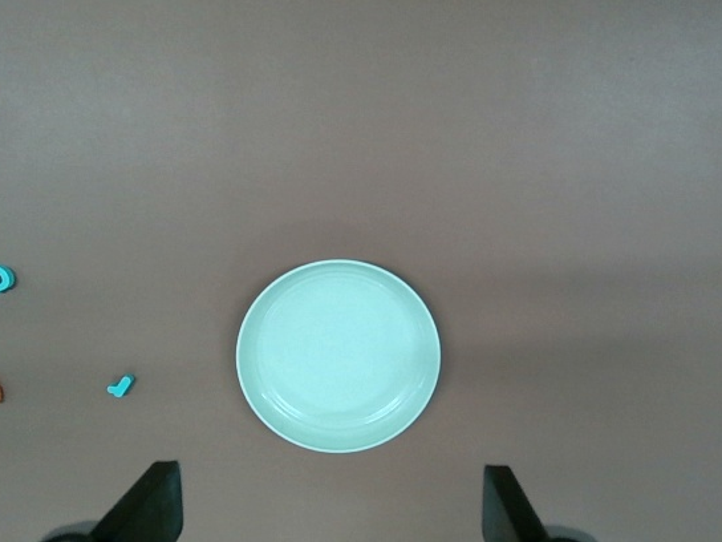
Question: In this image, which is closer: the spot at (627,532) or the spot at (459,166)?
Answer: The spot at (459,166) is closest.

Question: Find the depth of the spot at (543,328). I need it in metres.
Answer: The spot at (543,328) sits about 0.518 m away.

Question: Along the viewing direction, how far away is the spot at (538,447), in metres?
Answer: About 0.542 m.

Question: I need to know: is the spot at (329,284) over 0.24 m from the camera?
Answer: yes

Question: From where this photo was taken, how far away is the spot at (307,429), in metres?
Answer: Approximately 0.522 m.

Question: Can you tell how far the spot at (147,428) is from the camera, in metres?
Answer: About 0.531 m.

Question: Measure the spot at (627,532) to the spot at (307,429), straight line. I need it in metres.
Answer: Just about 0.385 m.

